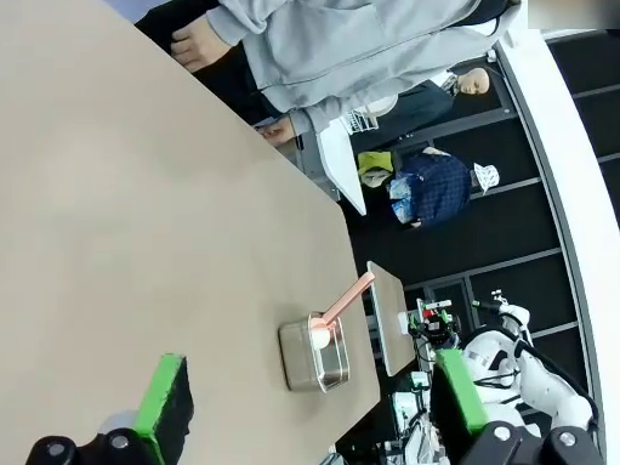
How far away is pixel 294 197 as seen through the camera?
906 mm

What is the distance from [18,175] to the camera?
280mm

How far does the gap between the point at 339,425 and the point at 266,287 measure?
13.76 inches

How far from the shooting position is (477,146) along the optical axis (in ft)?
14.303

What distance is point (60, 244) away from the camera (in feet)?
1.009

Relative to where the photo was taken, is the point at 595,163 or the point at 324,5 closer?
the point at 324,5

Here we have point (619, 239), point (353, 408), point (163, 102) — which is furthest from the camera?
point (619, 239)

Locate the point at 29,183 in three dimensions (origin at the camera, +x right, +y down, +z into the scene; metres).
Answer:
(-0.215, -0.038, 0.290)

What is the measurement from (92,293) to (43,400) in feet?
0.338

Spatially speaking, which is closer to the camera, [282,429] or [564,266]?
[282,429]

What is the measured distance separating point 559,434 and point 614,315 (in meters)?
4.482

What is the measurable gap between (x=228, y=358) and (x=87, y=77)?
353mm

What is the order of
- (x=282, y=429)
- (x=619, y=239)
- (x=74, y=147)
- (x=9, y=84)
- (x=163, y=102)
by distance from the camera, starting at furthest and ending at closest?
(x=619, y=239) > (x=282, y=429) > (x=163, y=102) > (x=74, y=147) > (x=9, y=84)

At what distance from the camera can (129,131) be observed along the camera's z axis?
428 mm

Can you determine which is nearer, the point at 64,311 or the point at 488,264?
the point at 64,311

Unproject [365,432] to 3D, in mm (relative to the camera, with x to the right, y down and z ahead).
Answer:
(286, 1018, 2072)

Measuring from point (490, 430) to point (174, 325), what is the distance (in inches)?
15.02

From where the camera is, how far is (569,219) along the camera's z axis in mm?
3787

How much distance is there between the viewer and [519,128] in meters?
4.218

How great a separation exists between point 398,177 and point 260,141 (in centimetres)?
253.9

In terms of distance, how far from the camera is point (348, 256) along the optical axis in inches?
48.86

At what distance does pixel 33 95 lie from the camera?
0.305 meters

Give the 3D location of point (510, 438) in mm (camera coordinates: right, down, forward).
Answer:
(48, 49, 89)
